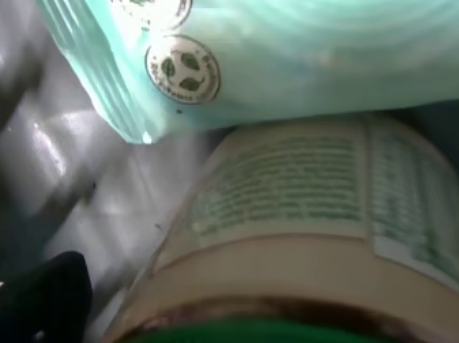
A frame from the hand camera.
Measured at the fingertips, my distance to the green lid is 0.049m.
